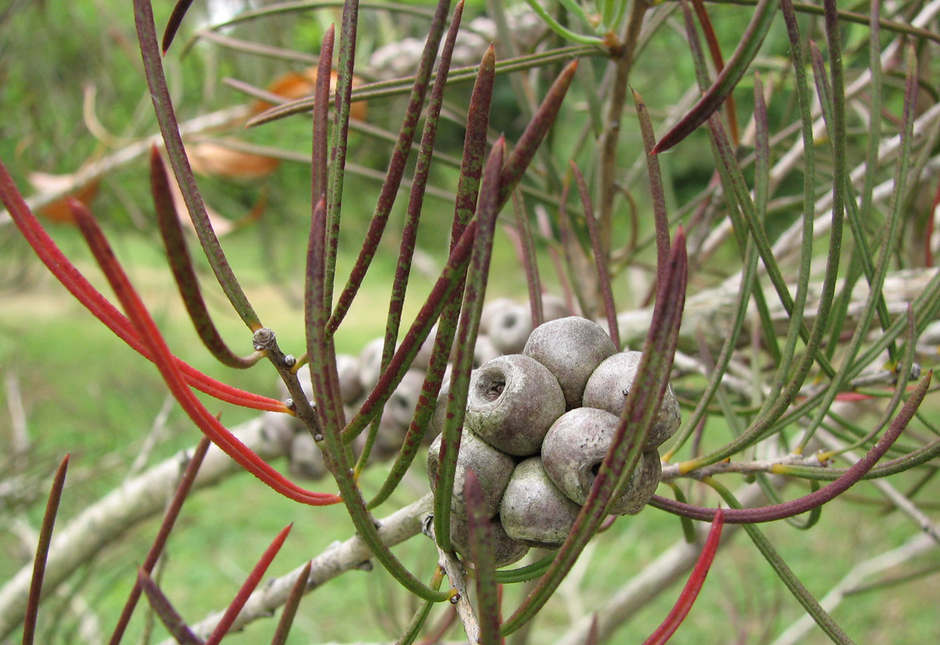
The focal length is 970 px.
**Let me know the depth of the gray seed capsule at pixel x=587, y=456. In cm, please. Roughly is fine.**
10 centimeters

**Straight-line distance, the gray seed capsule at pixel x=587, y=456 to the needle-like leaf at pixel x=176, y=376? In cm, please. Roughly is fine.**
4 centimeters

